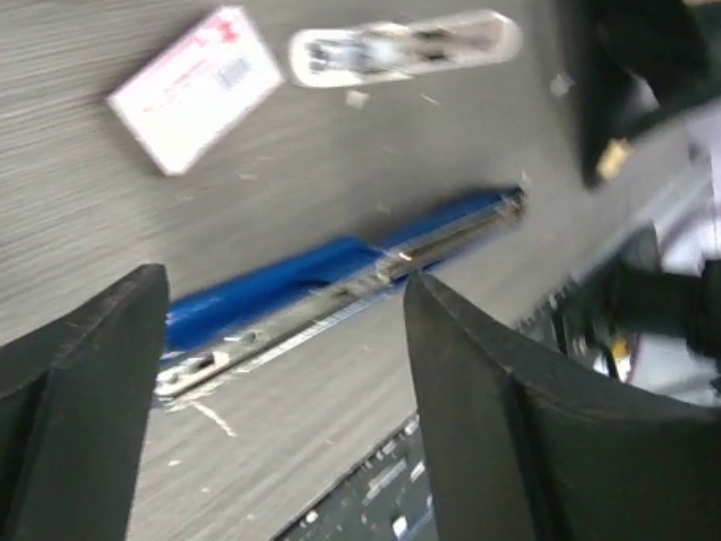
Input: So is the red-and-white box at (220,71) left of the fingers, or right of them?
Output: Left
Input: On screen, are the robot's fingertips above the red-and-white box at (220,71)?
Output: No
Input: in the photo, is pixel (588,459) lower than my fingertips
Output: Yes
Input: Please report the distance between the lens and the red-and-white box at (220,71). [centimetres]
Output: Approx. 25.0 cm
